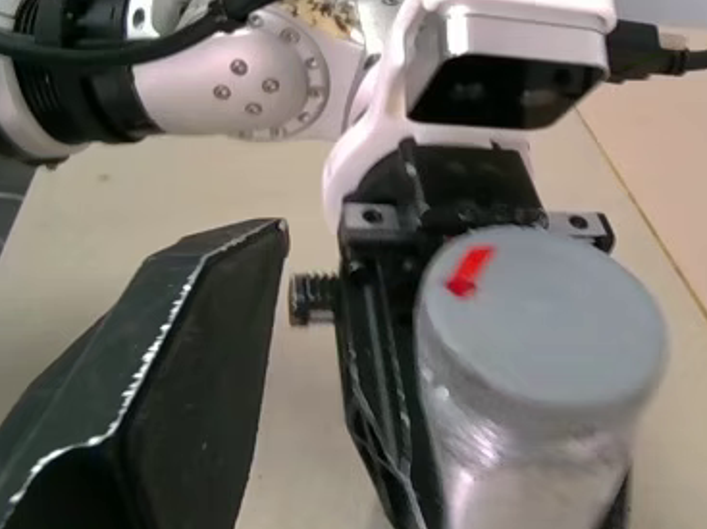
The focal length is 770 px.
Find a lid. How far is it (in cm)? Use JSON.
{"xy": [542, 326], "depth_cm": 13.1}
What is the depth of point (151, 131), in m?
0.280
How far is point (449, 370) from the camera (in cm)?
12.7
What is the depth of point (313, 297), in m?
0.206
